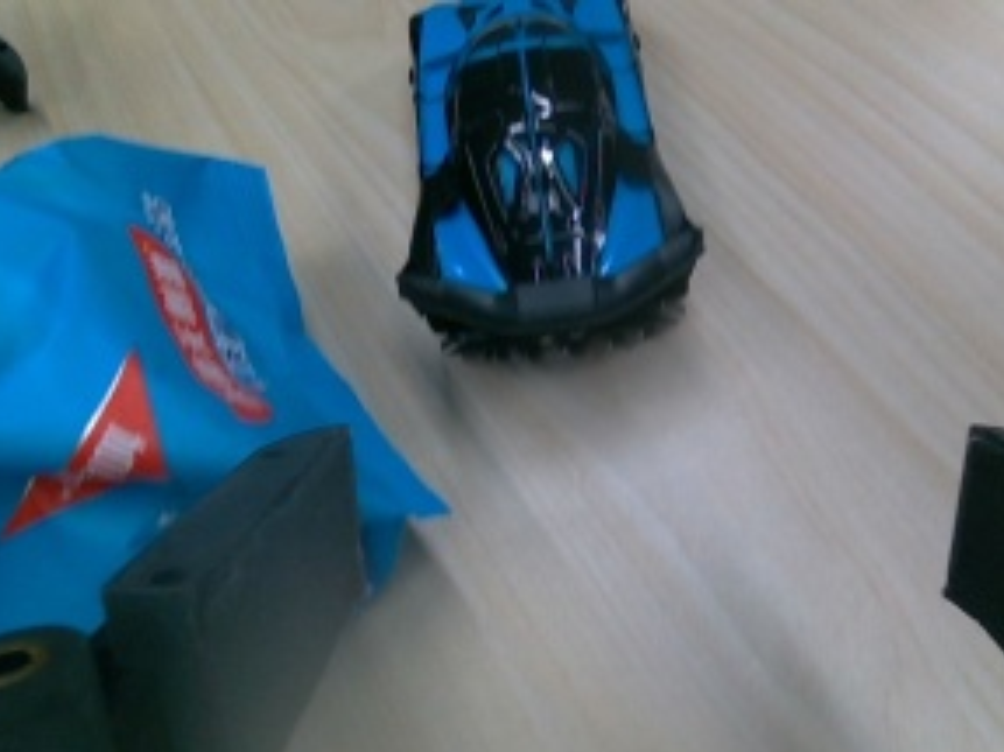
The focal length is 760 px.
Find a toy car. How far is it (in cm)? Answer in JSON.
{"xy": [554, 253], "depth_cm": 16.8}
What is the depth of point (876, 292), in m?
0.192
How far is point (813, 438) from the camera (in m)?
0.175
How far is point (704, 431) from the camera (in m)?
0.178
